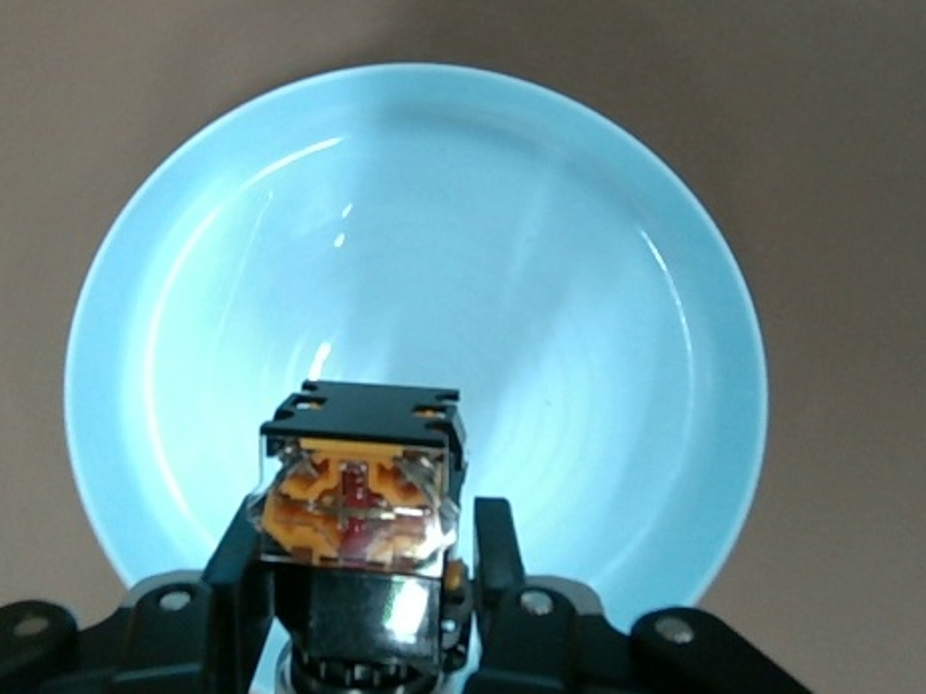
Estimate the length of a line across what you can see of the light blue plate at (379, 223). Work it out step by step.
True size: about 18.0 cm
Edge pixels: (78, 305), (763, 366)
Size in the image = sqrt((763 - 78)^2 + (366 - 305)^2) = 688 px
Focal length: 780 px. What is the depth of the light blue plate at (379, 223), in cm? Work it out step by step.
Distance = focal length * true size / size in the image = 780 * 18.0 / 688 = 20.4 cm
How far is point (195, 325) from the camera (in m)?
0.21
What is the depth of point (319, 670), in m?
0.13
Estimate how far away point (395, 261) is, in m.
0.21
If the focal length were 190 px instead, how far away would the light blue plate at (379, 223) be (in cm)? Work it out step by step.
Distance = focal length * true size / size in the image = 190 * 18.0 / 688 = 5.0 cm
